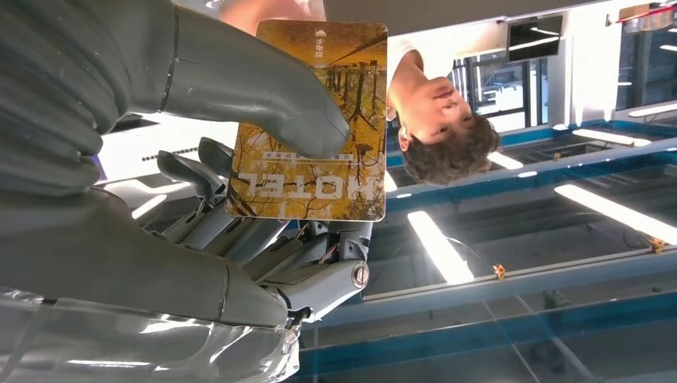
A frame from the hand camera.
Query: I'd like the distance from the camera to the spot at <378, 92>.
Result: 13.3 centimetres
